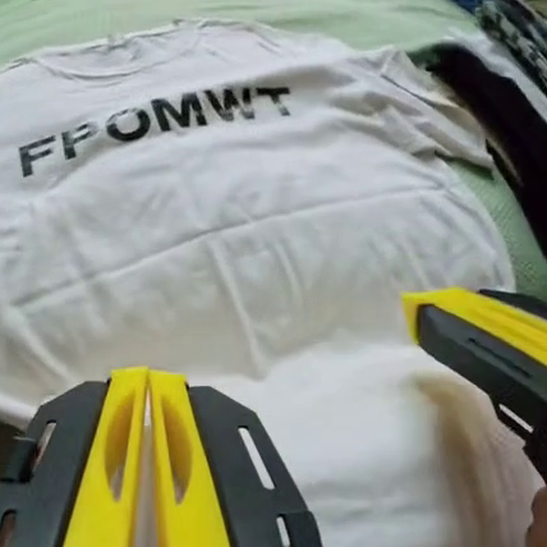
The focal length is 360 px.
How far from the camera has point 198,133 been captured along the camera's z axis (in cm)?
38.1

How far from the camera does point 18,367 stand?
240 millimetres

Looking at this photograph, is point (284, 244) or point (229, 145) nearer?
point (284, 244)

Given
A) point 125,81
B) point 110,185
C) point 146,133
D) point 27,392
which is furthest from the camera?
point 125,81

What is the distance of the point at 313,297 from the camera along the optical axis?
31.3cm

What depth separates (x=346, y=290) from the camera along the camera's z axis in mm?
321

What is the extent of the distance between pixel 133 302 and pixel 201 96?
26.0 centimetres

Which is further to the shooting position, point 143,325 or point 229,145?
point 229,145

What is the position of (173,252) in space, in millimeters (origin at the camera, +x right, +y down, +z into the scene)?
(-82, -20, 299)

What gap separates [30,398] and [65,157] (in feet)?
0.817

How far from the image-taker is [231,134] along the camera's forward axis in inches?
15.29

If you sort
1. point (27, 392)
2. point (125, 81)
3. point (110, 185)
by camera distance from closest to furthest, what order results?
point (27, 392) → point (110, 185) → point (125, 81)

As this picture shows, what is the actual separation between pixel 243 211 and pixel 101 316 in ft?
0.503

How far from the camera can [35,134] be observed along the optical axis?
343 millimetres

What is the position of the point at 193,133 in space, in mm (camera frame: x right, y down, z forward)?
(-75, -153, 380)

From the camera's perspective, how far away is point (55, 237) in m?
0.287

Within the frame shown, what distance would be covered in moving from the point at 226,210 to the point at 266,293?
8.3 cm

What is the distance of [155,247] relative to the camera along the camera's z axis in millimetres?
299

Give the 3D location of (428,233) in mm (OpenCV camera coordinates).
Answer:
(156, -47, 363)

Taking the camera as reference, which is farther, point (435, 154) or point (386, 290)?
point (435, 154)

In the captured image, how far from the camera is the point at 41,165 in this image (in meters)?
0.326

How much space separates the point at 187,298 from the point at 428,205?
27.0 centimetres

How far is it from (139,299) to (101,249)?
6.0 centimetres
